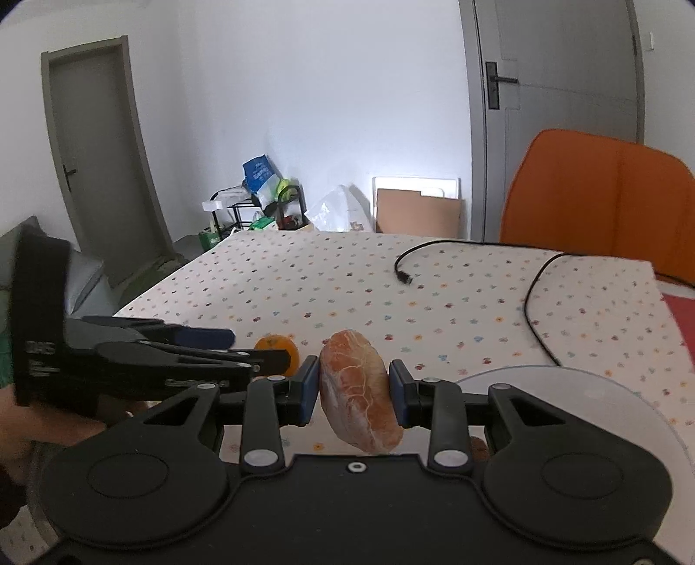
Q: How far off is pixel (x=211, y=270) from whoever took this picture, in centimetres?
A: approximately 45.7cm
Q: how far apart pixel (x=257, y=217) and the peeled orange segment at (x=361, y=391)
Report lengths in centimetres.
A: approximately 191.6cm
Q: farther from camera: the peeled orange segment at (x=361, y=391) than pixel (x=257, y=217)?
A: nope
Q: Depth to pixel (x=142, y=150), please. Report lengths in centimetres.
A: approximately 202.1cm
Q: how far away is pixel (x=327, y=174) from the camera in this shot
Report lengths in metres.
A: approximately 1.794m
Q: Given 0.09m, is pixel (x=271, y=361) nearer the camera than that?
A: nope
